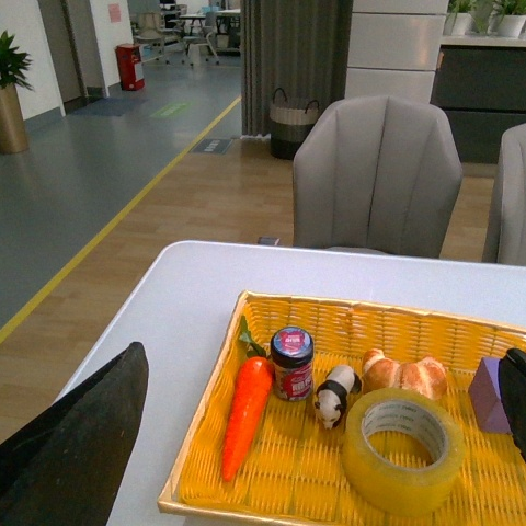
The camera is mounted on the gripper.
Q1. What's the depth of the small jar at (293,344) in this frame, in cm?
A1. approximately 46.8 centimetres

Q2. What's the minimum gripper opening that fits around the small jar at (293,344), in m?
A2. approximately 0.040 metres

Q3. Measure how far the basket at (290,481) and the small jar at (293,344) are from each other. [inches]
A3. approximately 5.3 inches

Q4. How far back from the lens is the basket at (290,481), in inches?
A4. approximately 16.7 inches

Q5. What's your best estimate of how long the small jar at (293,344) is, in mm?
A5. approximately 87 millimetres

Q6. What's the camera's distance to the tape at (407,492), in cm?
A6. approximately 37.7 centimetres

